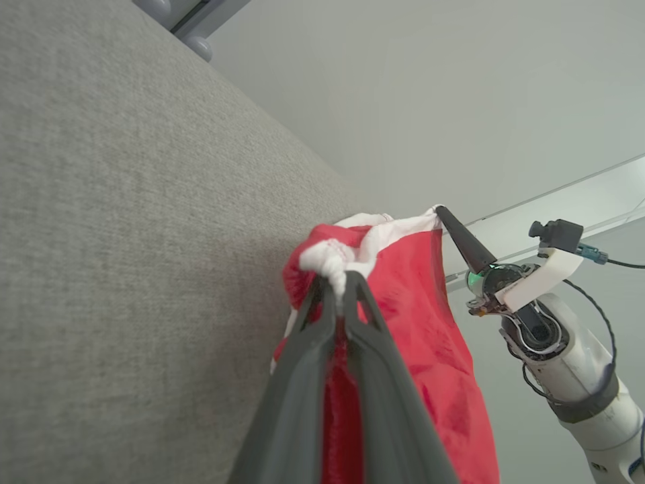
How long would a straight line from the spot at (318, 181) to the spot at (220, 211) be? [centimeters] My estimate is 12.2 centimeters.
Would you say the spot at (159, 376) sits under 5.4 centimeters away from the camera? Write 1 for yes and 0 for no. 0
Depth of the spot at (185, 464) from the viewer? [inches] Estimated at 3.2 inches.
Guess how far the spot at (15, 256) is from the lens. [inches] Around 2.8 inches.
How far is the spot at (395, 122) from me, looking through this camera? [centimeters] Somewhere near 66.1 centimeters.
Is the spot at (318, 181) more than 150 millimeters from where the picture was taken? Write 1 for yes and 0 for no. 1
